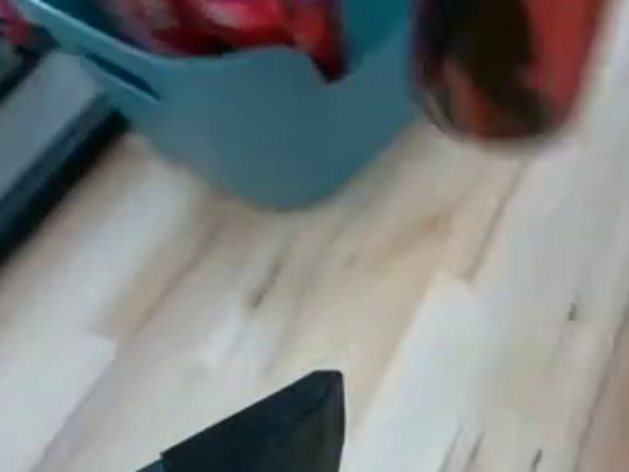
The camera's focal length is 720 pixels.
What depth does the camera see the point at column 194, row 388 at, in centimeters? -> 37
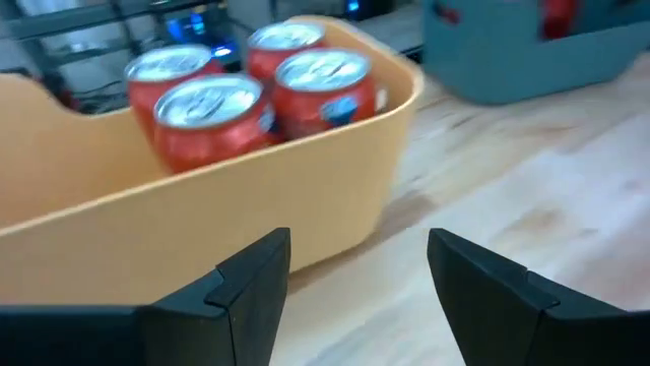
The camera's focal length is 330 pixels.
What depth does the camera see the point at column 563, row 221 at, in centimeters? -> 26
